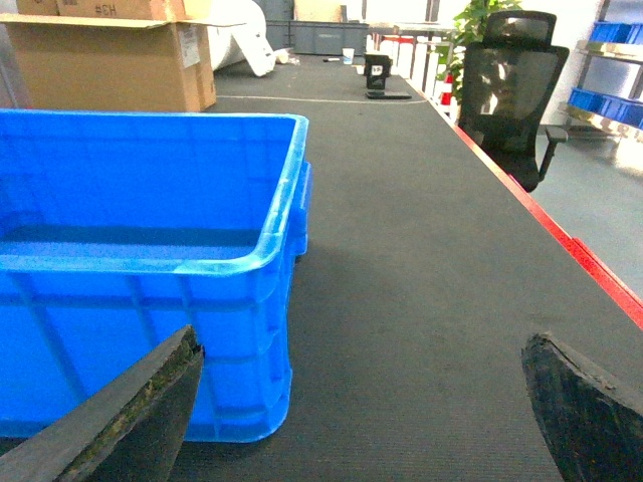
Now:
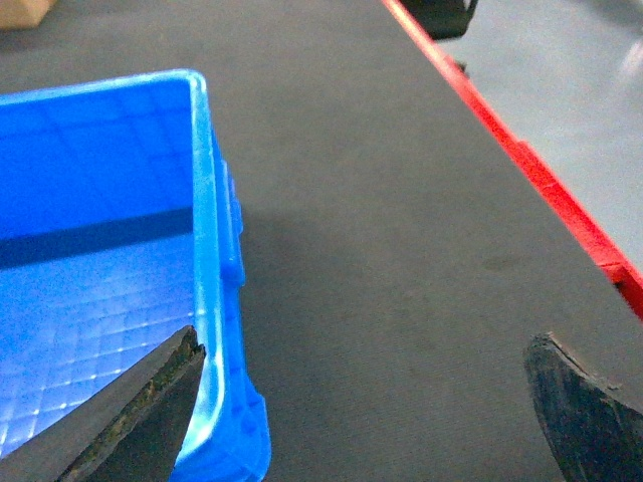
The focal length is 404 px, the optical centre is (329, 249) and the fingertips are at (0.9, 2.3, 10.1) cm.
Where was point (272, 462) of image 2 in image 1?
[286, 422]
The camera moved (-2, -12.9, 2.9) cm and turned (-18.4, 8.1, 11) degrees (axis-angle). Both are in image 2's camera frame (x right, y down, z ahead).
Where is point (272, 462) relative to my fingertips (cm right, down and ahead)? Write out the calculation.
Same point in image 1: (286, 422)
Lens distortion: small
Without the rotation = (286, 422) rotated by (18.4, -8.1, -11) degrees = (253, 295)
Disparity in y = 295 - 462 = -167 px
Pixels from centre = 295 - 249 = 46 px
Depth = (focal length · move down - pixels from centre · move ahead) / disparity = (404 · (-12.9) - 46 · 2.9) / (-167) = (-5211.6 - 133.4) / (-167) = -5345 / (-167) = 32.0 cm
Right of the camera = (x - centre x) · depth / focal length = (272 - 329) · 32.0 / 404 = -4.5 cm
Down from the camera = (y - centre y) · depth / focal length = (462 - 249) · 32.0 / 404 = 16.9 cm
From the fingertips = (right, down, depth) - fingertips = (-4.5, 16.9, 32.0) - (0.9, 2.3, 10.1) = (-5.4, 14.6, 21.9) cm
Between the fingers? no
